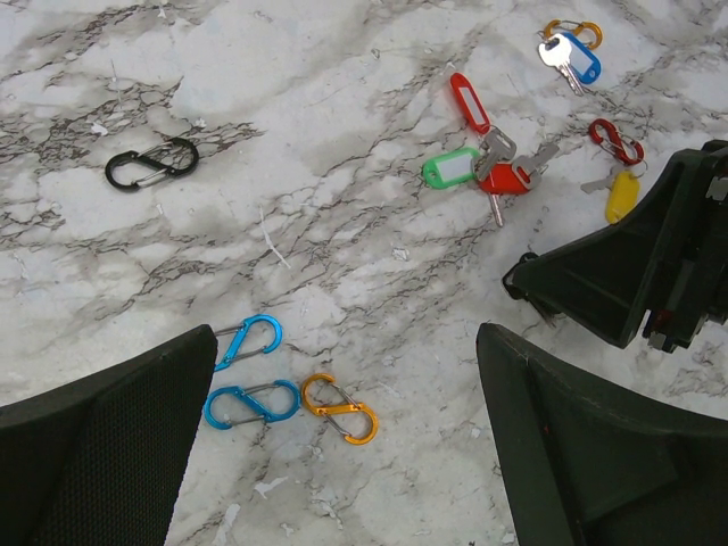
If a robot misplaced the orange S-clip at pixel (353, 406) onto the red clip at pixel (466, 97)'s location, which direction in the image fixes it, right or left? left
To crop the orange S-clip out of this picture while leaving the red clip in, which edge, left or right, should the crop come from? left
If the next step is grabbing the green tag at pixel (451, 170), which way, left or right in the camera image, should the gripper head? right
